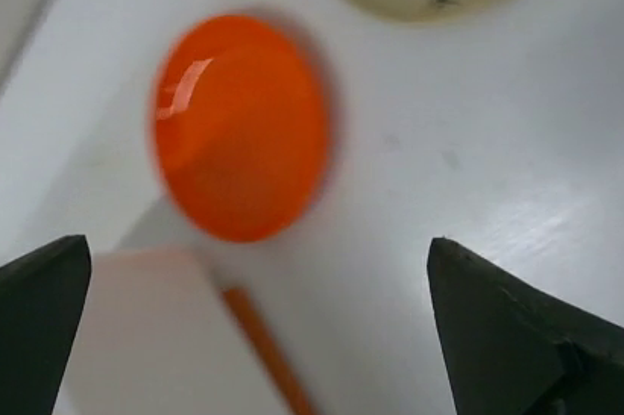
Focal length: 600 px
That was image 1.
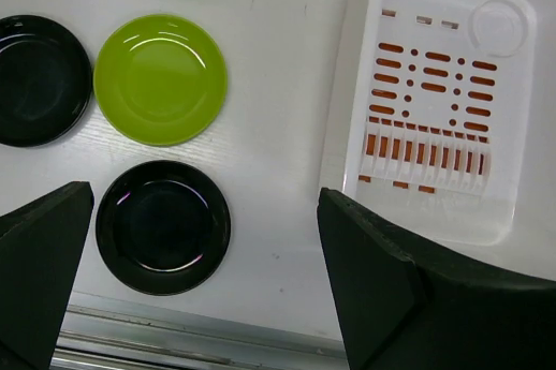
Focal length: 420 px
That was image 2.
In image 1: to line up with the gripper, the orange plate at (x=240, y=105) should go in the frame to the right.
